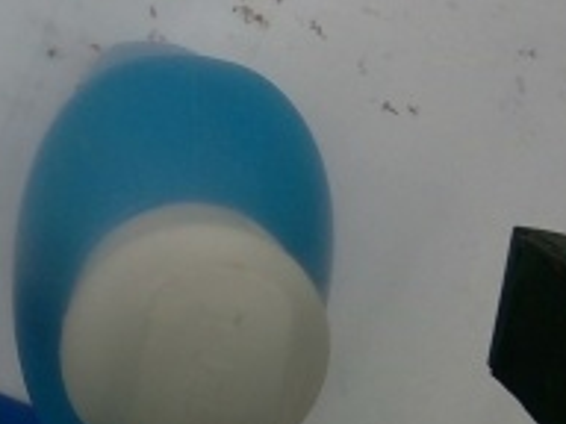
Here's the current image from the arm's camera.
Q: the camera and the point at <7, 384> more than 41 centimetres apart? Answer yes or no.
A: No
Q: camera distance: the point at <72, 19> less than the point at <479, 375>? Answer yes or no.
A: Yes
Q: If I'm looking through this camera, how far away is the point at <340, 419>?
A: 30.9 centimetres
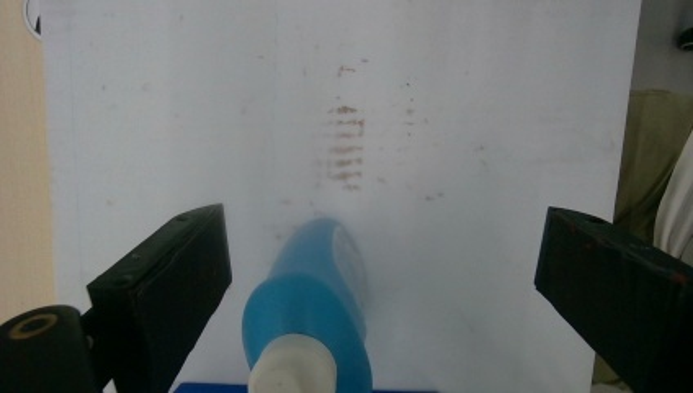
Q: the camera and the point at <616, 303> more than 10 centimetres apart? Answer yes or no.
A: No
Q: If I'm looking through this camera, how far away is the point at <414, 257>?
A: 31.2 centimetres
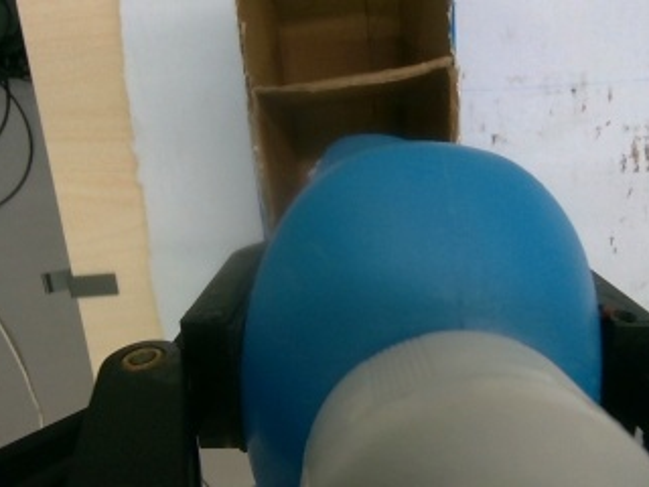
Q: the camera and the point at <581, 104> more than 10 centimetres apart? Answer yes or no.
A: Yes
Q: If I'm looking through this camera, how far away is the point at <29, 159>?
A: 107.7 centimetres
